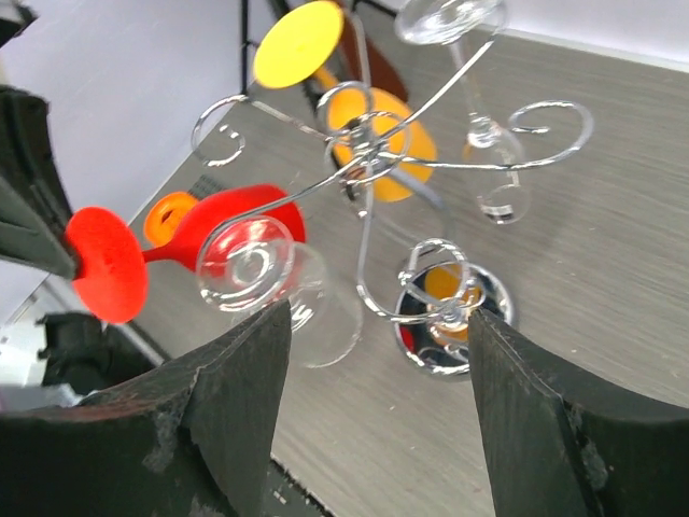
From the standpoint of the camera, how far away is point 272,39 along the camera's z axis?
1.144 ft

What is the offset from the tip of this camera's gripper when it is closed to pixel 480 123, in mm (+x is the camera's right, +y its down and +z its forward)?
(99, -125, 214)

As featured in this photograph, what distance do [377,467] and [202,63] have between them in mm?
779

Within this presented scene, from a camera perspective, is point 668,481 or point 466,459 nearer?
point 668,481

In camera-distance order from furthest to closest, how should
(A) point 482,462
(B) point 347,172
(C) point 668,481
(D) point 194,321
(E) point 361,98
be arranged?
(D) point 194,321, (A) point 482,462, (E) point 361,98, (B) point 347,172, (C) point 668,481

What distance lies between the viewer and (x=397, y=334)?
1.841ft

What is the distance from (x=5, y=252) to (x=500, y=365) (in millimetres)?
337

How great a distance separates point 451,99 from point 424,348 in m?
0.397

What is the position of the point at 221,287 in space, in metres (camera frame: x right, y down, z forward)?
(-0.066, 0.016, 0.259)

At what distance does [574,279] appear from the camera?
51.7 centimetres

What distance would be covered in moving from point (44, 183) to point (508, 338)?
0.324 m

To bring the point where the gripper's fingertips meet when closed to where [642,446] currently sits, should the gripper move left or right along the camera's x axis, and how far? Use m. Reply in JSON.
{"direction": "right", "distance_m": 0.021}

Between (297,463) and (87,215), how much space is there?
379 millimetres

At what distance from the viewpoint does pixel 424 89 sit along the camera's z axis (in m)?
0.737

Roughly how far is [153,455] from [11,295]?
95.5cm

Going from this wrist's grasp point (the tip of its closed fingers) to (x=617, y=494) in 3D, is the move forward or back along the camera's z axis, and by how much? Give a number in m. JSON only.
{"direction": "back", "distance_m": 0.094}

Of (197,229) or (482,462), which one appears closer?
(197,229)

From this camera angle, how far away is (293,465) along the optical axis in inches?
21.63

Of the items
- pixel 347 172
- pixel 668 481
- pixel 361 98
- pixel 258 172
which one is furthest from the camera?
pixel 258 172

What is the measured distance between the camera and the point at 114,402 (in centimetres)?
7.4

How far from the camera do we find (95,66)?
779 mm

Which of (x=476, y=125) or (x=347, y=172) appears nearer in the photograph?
(x=347, y=172)

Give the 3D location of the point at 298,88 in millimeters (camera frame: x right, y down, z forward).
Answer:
(-81, -307, 852)

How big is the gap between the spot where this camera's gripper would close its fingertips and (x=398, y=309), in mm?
428

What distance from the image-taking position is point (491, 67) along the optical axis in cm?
70.7

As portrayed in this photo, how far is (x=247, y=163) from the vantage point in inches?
32.05

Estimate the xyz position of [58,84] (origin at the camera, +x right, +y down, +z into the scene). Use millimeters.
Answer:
(-438, -268, 753)
